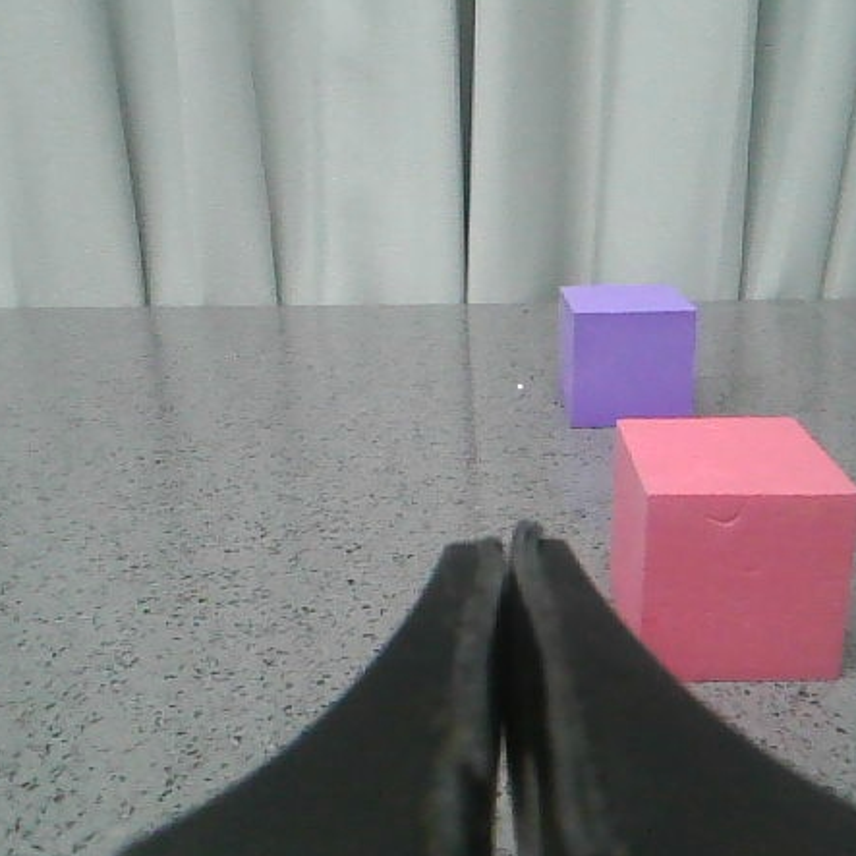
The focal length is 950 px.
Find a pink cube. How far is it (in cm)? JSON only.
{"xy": [737, 514], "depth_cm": 26.1}
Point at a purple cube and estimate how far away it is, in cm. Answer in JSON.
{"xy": [625, 335], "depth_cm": 45.7}
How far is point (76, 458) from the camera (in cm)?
44.3
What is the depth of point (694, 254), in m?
0.720
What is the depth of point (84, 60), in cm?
66.0
